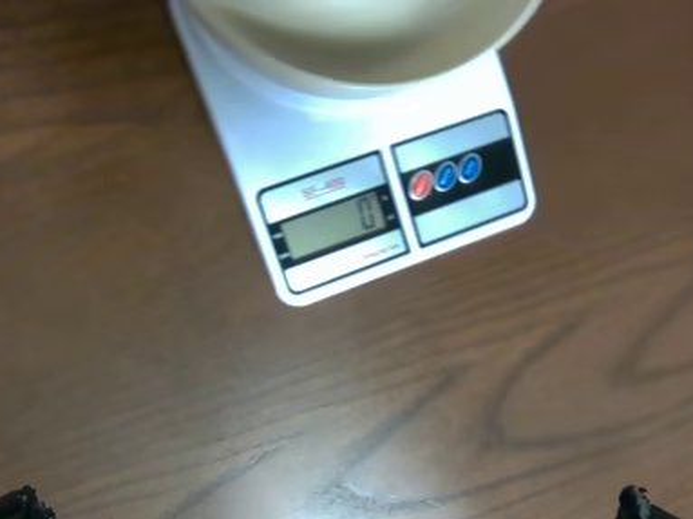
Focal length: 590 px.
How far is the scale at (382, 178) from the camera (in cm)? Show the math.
True size ~ 14.9 cm
Edges: (228, 157), (496, 56)
Apparent size = sqrt((496 - 228)**2 + (157 - 56)**2) = 286 px
Distance from the camera = focal length * true size / apparent size = 590 * 14.9 / 286 = 30.7 cm
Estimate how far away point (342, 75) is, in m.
0.211
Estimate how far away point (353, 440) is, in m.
0.325
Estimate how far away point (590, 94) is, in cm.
34.2
